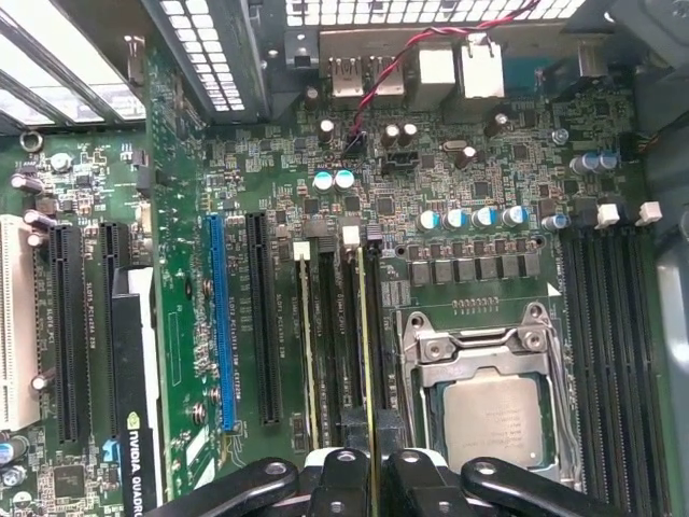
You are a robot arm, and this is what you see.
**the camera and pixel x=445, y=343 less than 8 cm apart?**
no

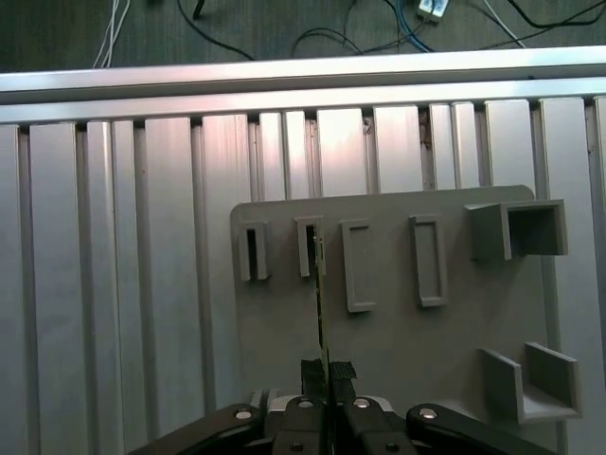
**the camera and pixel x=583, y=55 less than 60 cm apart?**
yes

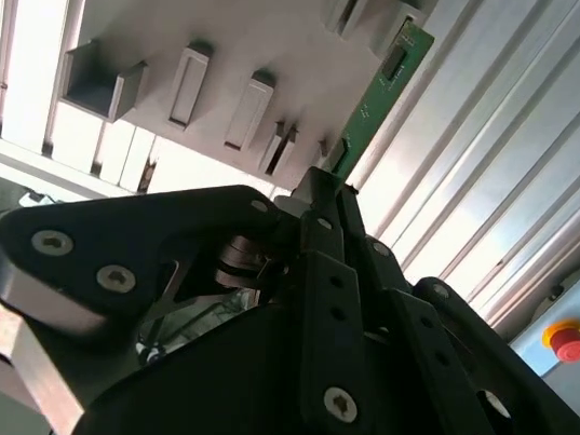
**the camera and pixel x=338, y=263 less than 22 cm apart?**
yes

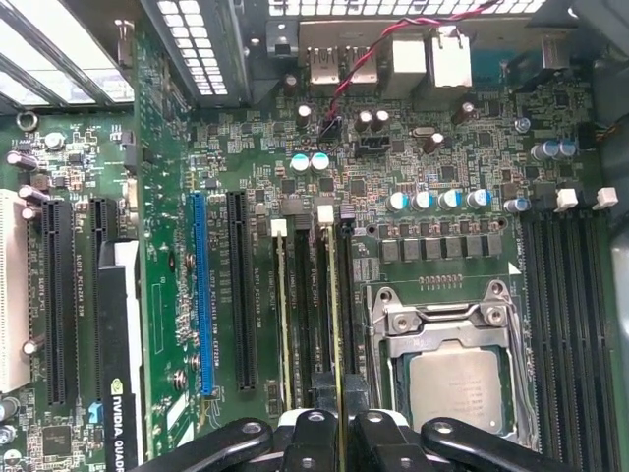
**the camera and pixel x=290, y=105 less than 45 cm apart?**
yes

